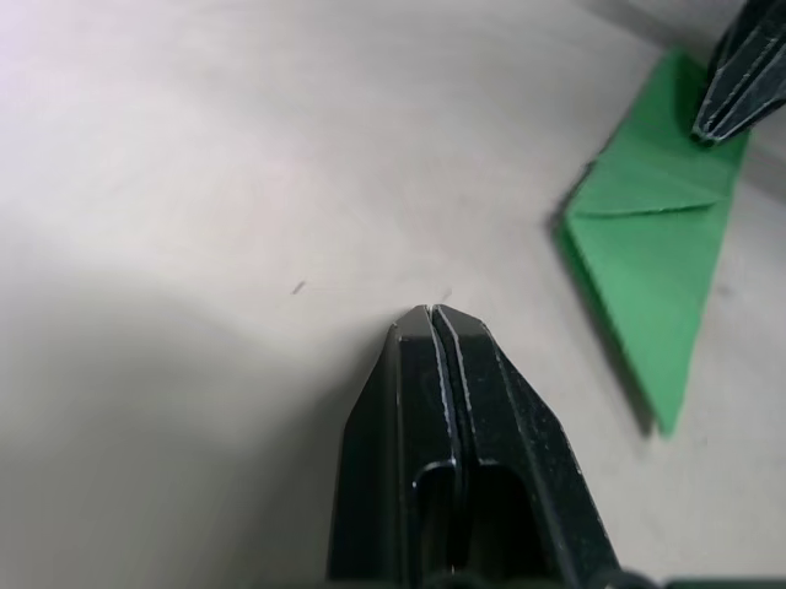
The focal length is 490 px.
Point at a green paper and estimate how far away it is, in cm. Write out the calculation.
Pixel: (642, 230)
Edge pixels: (564, 216), (717, 254)
Span in the image = √((717 - 564)² + (254 - 216)²) = 158 px
Actual span ≈ 4.0 cm
Distance = focal length × actual span / span in the image = 490 × 4.0 / 158 = 12.4 cm
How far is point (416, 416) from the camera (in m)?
0.064
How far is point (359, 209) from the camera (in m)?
0.112
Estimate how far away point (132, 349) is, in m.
0.089
